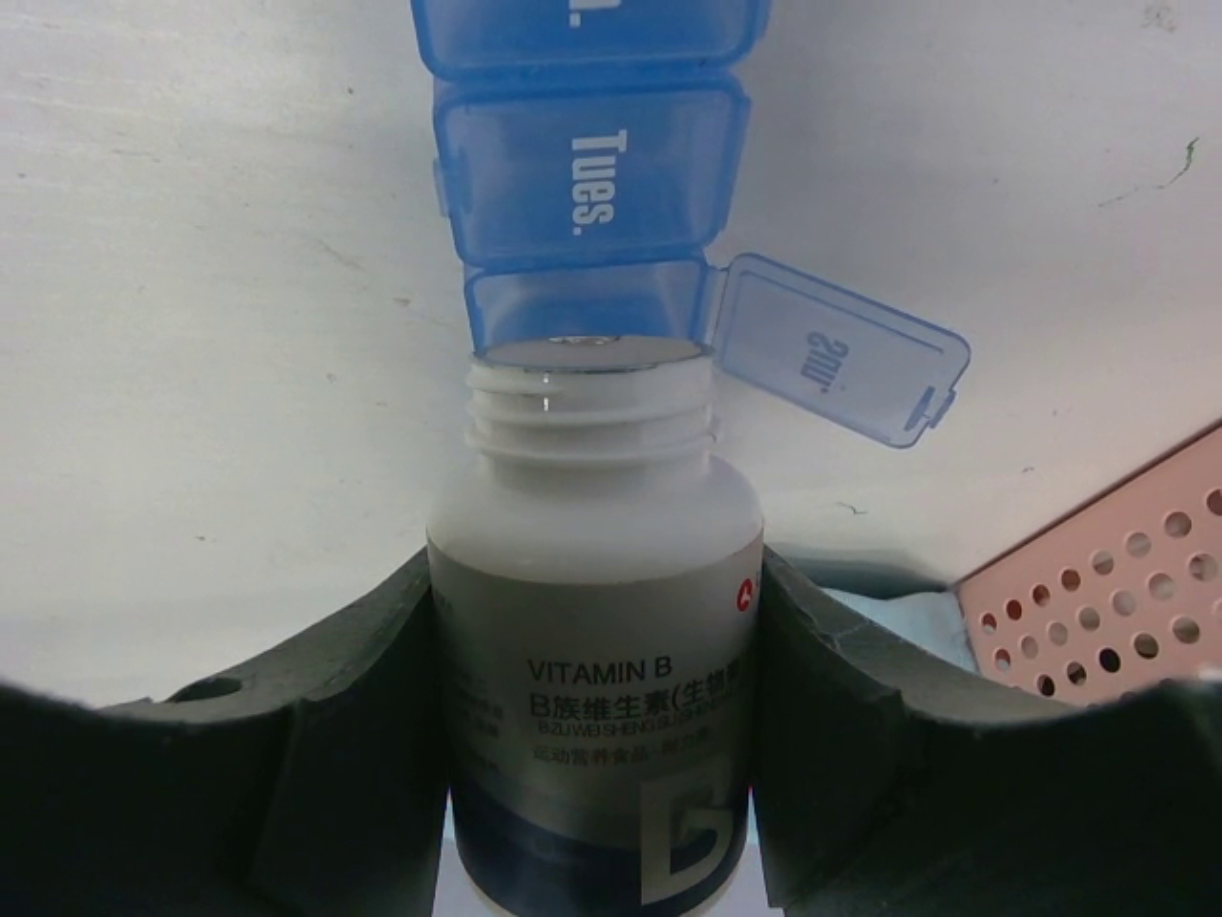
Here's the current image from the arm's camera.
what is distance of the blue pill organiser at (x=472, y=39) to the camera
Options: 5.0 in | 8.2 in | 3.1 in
3.1 in

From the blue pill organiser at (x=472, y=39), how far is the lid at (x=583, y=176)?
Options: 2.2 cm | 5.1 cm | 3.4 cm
2.2 cm

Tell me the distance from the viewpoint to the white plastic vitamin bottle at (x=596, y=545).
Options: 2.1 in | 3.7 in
3.7 in

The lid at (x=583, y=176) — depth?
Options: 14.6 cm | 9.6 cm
9.6 cm

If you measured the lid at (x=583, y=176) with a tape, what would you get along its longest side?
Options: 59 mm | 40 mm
40 mm

